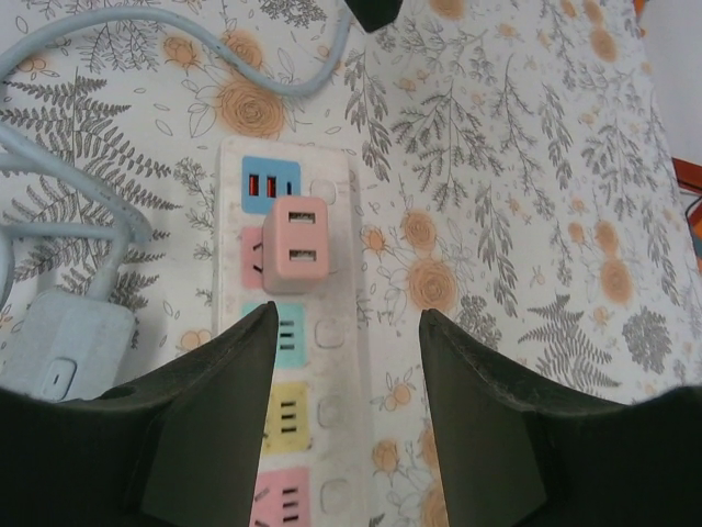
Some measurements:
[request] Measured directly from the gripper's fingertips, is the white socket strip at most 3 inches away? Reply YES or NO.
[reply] NO
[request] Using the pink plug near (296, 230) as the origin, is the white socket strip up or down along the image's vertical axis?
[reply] Down
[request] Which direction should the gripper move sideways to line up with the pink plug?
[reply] Left
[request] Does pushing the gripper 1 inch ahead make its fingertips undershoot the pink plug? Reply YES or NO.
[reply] YES
